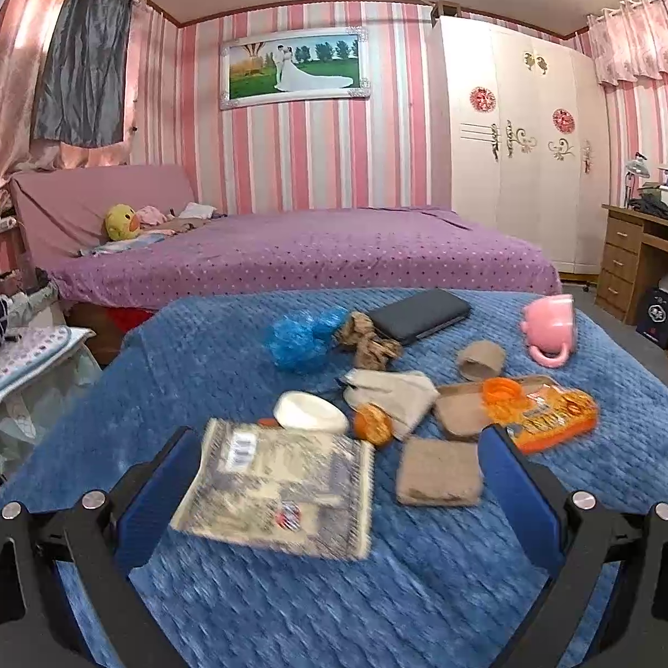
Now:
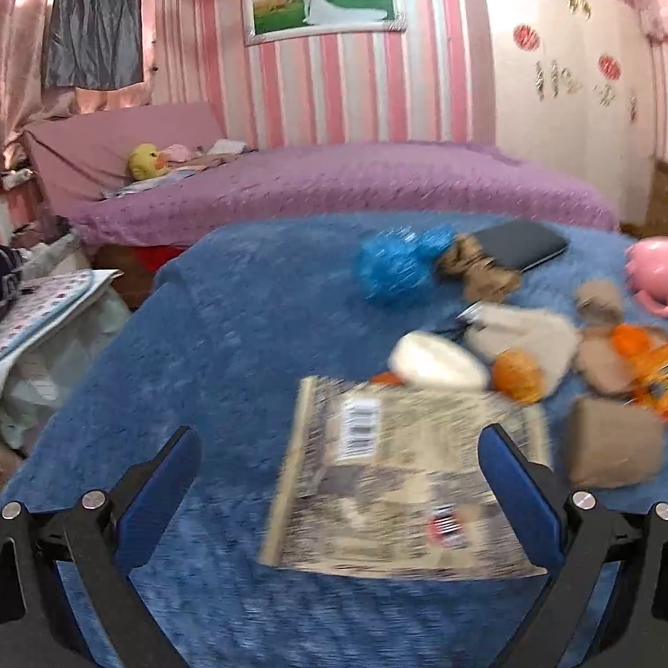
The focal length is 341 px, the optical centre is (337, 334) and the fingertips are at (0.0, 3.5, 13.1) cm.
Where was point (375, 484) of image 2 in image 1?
[245, 485]
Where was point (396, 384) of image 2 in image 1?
[276, 426]
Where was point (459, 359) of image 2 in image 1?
[329, 410]
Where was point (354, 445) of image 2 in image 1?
[236, 461]
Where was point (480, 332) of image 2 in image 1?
[354, 391]
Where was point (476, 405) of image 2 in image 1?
[324, 441]
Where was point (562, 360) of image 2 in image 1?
[418, 410]
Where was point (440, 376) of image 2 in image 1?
[307, 421]
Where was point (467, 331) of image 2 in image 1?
[345, 390]
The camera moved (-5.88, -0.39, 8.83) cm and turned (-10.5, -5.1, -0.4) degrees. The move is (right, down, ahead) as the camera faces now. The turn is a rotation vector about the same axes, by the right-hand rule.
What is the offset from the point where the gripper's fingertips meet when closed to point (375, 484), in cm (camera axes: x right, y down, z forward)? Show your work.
In image 1: (245, 485)
Lens distortion: too large to triangulate
Depth by eye ≈ 13.6 cm
Right of the camera ≈ 1.6 cm
Down from the camera ≈ 6.5 cm
Offset = (right, down, depth) − fingertips = (1.6, 6.5, 13.6) − (0.0, 3.5, 13.1) = (1.6, 3.0, 0.5) cm
Between the fingers? no
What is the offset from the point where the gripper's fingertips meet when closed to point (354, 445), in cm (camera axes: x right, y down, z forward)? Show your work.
In image 1: (236, 461)
Lens distortion: too large to triangulate
Depth by eye ≈ 14.9 cm
Right of the camera ≈ 0.8 cm
Down from the camera ≈ 5.1 cm
Offset = (right, down, depth) − fingertips = (0.8, 5.1, 14.9) − (0.0, 3.5, 13.1) = (0.8, 1.6, 1.8) cm
Between the fingers? no
